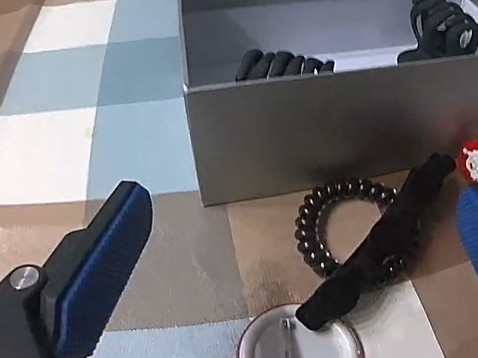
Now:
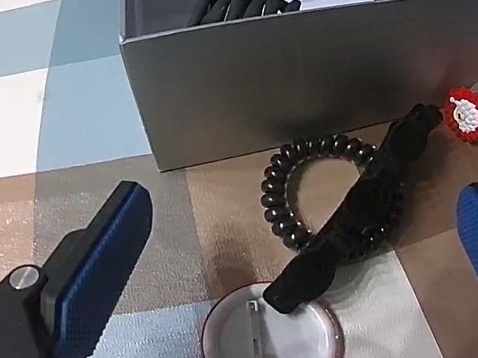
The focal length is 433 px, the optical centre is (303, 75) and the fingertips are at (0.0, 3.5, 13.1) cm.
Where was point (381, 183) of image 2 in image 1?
[400, 219]
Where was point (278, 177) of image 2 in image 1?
[310, 214]
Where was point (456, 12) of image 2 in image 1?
[470, 73]
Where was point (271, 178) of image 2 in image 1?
[304, 215]
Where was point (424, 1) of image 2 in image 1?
[441, 64]
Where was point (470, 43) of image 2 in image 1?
out of view
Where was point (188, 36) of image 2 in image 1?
[239, 90]
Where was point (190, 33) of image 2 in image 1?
[241, 87]
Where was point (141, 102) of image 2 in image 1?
[195, 146]
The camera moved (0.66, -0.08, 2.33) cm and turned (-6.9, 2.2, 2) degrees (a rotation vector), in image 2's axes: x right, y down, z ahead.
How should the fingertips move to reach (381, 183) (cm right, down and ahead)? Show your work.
Match in image 1: (400, 219)
Lens distortion: too large to triangulate
Depth ≈ 13.4 cm
Right of the camera ≈ 2.5 cm
Down from the camera ≈ 3.5 cm
Offset = (right, down, depth) - fingertips = (2.5, 3.5, 13.4) - (0.0, 3.5, 13.1) = (2.5, 0.0, 0.3) cm
Is that point where the fingertips would close? maybe
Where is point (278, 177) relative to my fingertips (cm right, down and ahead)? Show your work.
Match in image 1: (310, 214)
Lens distortion: small
With the camera's turn undone = (310, 214) rotated by (6.9, -2.2, -2) degrees = (297, 158)
Disparity in x = 297 - 278 = 19 px
Pixels from centre = 297 - 303 = -6 px
Depth = (focal length × move right - pixels from centre × move ahead) / disparity = (433 × 0.66 - (-6) × 2.33) / 19 = (285.78 - (-13.98)) / 19 = 299.76 / 19 = 15.8 cm
Right of the camera = (x - centre x) × depth / focal length = (278 - 303) × 15.8 / 433 = -0.9 cm
Down from the camera = (y - centre y) × depth / focal length = (177 - 75) × 15.8 / 433 = 3.7 cm
Offset = (right, down, depth) - fingertips = (-0.9, 3.7, 15.8) - (0.0, 3.5, 13.1) = (-0.9, 0.2, 2.7) cm
Is that point where the fingertips would close? no
